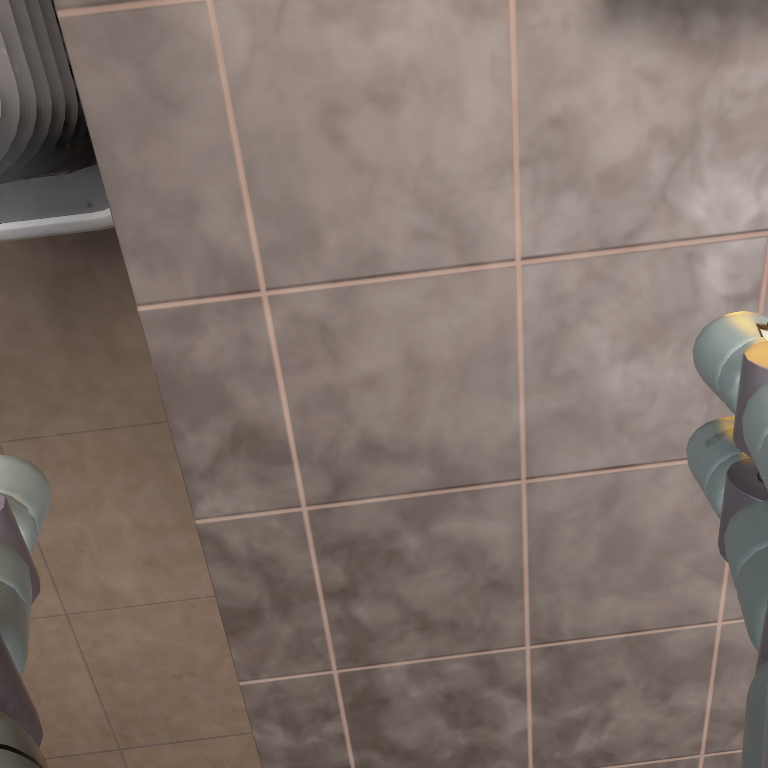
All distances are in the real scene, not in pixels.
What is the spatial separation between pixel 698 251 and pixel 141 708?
1.669 m

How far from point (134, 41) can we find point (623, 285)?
0.317 m

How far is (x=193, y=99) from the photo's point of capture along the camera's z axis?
345mm

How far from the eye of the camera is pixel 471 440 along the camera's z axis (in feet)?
1.433

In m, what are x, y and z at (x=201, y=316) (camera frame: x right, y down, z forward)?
(-0.115, -0.042, 0.392)

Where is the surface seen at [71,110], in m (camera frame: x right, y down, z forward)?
(-0.320, -0.280, 0.640)

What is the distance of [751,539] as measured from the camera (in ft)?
0.322

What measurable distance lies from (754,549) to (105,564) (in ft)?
4.922

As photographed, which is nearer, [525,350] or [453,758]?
[525,350]

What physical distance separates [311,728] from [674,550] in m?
0.337

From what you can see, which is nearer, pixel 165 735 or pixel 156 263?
pixel 156 263

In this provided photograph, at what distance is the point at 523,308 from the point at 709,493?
0.292 m

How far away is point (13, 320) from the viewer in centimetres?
116.2

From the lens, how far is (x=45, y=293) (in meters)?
1.146

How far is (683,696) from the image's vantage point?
0.547m

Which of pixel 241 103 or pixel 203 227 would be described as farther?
pixel 203 227

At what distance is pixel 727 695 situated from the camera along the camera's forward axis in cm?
54.9

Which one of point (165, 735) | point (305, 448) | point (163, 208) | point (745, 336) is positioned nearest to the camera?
point (745, 336)

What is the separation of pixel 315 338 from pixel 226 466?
113 millimetres

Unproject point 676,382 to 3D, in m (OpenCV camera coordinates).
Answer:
(0.201, -0.001, 0.428)

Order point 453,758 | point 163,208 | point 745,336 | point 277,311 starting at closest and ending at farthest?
1. point 745,336
2. point 163,208
3. point 277,311
4. point 453,758

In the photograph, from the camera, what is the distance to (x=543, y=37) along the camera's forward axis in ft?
1.124

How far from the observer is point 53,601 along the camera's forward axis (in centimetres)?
141.4
